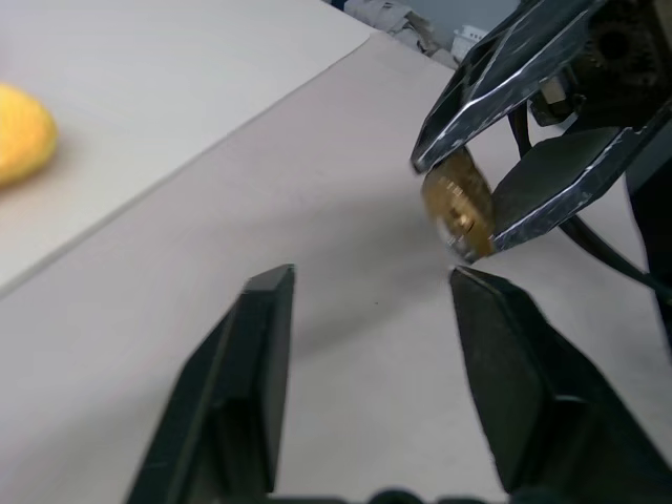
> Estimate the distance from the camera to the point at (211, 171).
I'd estimate 28.1 centimeters.
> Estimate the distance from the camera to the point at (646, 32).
I'd estimate 10.2 centimeters.
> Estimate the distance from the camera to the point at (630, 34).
I'd estimate 10.4 centimeters.
